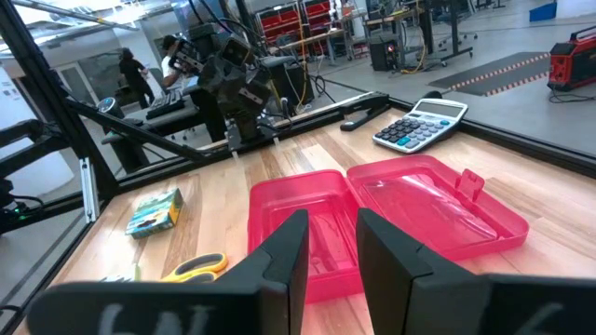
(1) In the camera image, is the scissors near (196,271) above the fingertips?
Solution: no
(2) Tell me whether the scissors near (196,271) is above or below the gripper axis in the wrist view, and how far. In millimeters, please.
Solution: down by 184 millimeters
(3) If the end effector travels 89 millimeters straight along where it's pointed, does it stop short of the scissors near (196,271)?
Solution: yes
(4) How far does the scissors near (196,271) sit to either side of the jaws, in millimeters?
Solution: left by 132 millimeters
